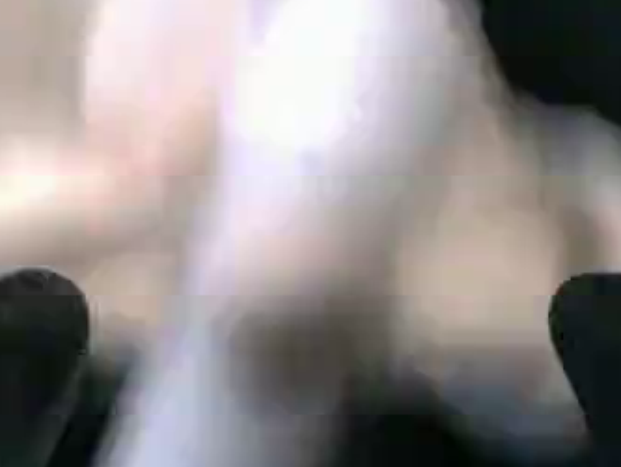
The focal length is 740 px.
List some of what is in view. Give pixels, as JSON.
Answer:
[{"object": "blurred white tube", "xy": [284, 159]}]

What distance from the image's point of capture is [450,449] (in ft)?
0.638

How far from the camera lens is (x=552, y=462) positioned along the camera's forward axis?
0.189 m

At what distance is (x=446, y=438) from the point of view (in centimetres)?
19.6

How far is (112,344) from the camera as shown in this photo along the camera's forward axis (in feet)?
0.710

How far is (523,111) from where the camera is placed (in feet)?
0.868
